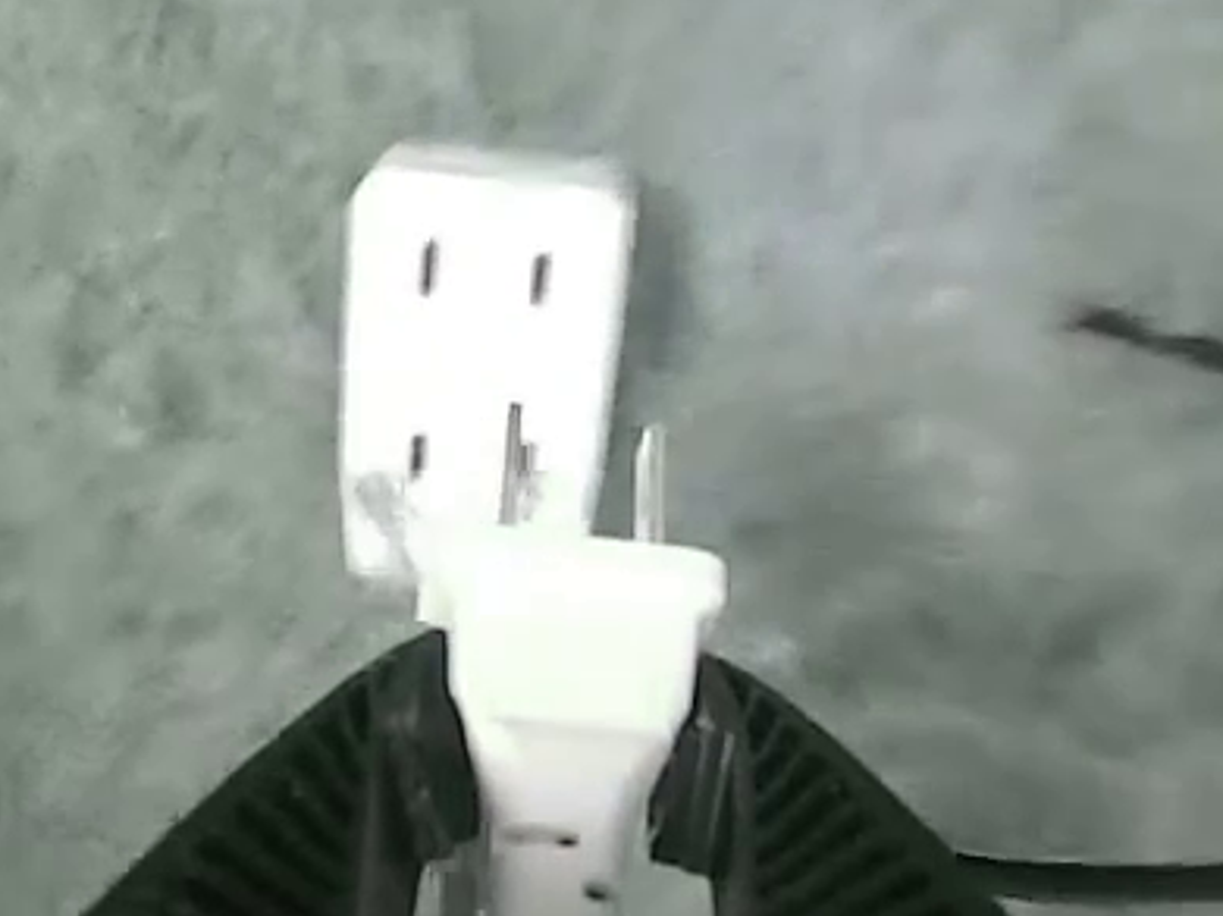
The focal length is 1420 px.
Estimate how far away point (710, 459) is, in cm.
18.8
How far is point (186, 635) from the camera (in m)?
0.199
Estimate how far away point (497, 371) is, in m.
0.161
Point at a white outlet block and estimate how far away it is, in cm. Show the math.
Pixel: (487, 280)
Endpoints: (344, 358), (613, 379)
Size in pixels = √((613 − 344)² + (379 − 358)²) = 270 px
Actual size ≈ 3.1 cm
Depth = focal length × actual size / size in pixels = 1420 × 3.1 / 270 = 16.3 cm
